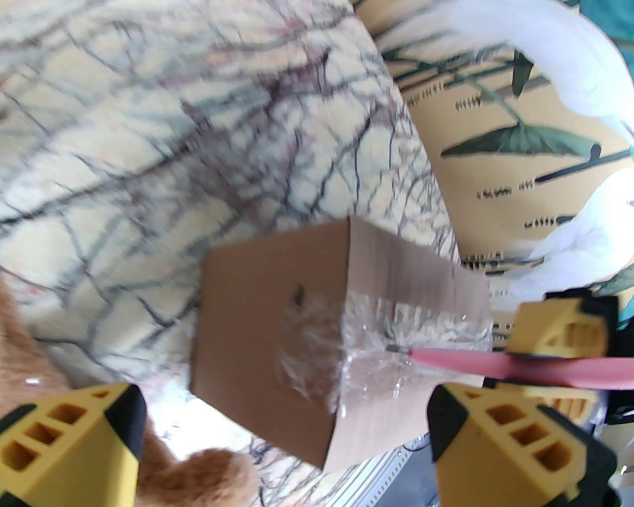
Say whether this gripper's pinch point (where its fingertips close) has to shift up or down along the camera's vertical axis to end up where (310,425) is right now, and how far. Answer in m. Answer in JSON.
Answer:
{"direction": "down", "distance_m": 0.045}

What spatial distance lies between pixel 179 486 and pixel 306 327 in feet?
0.375

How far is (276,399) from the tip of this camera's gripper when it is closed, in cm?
8.9

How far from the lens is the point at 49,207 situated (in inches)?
7.91

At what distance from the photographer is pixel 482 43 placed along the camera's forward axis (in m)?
0.422

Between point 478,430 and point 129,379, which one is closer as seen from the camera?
point 478,430

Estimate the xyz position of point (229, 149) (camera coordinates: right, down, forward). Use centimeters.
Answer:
(-5.7, -9.0, 30.9)

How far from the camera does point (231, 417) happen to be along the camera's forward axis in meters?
0.201

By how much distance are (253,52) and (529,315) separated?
370mm

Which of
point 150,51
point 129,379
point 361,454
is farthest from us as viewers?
point 150,51

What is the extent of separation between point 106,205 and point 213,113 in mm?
138

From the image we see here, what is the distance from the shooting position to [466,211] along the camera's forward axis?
63.3 cm

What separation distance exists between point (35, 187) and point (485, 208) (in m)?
0.733

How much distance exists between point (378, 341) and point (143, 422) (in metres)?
0.117

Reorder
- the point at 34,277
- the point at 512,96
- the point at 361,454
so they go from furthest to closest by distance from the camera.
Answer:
the point at 512,96, the point at 34,277, the point at 361,454

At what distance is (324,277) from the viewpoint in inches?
6.35

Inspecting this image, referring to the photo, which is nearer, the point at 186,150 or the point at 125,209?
the point at 125,209

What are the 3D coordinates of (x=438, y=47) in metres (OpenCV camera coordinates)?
(0.283, -0.369, 0.486)

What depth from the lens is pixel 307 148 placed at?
376 millimetres

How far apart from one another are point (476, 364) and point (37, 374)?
21.6 centimetres

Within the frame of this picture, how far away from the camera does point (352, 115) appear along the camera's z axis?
0.439 metres

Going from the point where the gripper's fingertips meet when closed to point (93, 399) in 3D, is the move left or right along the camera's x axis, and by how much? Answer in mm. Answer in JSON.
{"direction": "left", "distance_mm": 49}

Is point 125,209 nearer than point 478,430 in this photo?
No

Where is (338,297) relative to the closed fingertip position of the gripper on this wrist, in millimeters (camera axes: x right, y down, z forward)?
(29, -21, 60)

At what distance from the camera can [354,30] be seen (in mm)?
481

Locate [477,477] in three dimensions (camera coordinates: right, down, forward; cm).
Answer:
(4.9, 6.0, 5.6)

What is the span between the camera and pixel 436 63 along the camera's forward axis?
1.670ft
